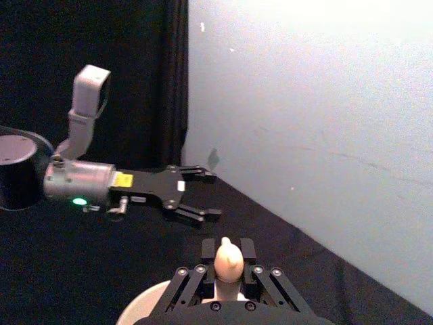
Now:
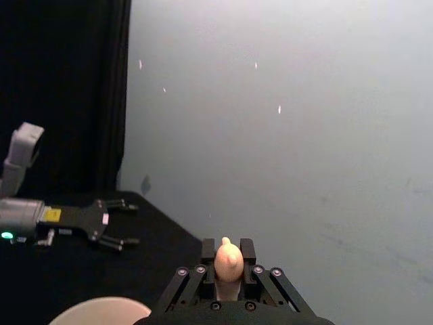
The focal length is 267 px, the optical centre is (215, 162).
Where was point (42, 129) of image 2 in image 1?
[107, 72]
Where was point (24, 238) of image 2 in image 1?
[97, 207]
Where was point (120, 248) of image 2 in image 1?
[200, 219]
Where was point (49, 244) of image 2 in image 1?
[122, 211]
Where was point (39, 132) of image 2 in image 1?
[104, 74]
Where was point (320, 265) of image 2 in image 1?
out of view
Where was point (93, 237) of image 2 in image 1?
[170, 206]
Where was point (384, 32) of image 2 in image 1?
out of view
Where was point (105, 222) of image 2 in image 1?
[181, 189]
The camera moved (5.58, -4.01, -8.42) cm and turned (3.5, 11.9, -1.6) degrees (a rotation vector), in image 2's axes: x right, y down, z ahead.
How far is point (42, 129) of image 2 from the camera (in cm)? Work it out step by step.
Same point in image 1: (107, 72)
Lens distortion: small
Corrected for the turn = (107, 72) rotated by (-3.5, -11.9, 1.6) degrees = (41, 77)
Disparity in y = 77 - 129 = -52 px
Pixels from centre = 77 - 162 = -85 px
Depth = (focal length * move down - pixels from centre * move ahead) / disparity = (267 * (-4.01) - (-85) * (-8.42)) / (-52) = (-1070.67 - 715.7) / (-52) = -1786.37 / (-52) = 34.4 cm
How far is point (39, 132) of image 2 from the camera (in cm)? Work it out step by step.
Same point in image 1: (104, 74)
Lens distortion: small
Corrected for the turn = (104, 74) rotated by (-3.5, -11.9, 1.6) degrees = (37, 79)
Disparity in y = 79 - 132 = -53 px
Pixels from centre = 79 - 162 = -83 px
Depth = (focal length * move down - pixels from centre * move ahead) / disparity = (267 * (-4.01) - (-83) * (-8.42)) / (-53) = (-1070.67 - 698.86) / (-53) = -1769.53 / (-53) = 33.4 cm
